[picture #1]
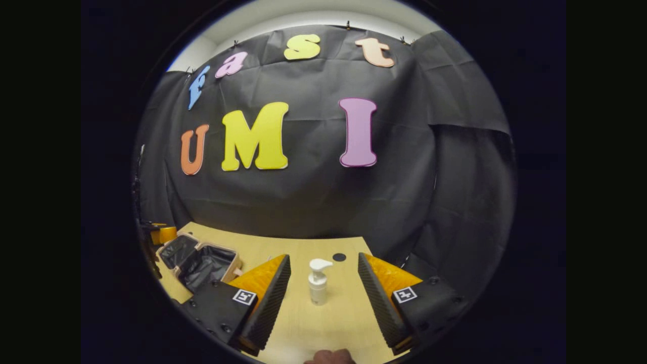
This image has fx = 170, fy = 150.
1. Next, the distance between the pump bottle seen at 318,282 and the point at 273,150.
60.6 cm.
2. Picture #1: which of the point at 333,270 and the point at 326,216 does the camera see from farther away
The point at 326,216.
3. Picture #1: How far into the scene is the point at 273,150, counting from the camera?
68.3 cm.
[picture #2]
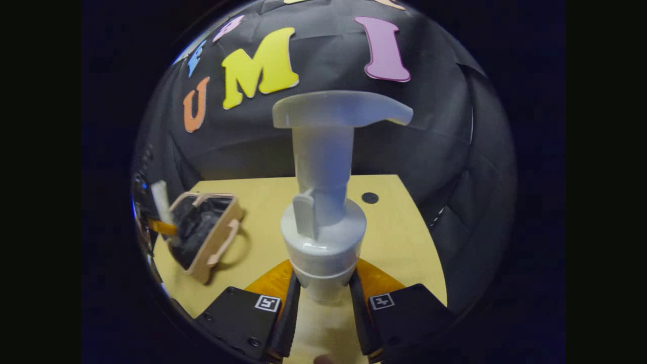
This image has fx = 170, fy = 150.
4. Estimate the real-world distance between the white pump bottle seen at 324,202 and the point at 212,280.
43.5 cm.
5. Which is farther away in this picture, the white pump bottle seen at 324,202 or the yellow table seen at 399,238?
The yellow table.
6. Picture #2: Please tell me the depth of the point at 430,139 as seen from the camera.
54.2 cm.
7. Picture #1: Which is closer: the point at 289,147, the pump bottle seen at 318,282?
The pump bottle seen at 318,282.
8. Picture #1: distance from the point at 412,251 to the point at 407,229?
24.3 cm.
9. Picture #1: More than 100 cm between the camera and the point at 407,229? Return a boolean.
False
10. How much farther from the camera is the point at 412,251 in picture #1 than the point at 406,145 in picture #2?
33.0 cm.
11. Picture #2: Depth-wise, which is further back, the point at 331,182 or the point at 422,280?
The point at 422,280.
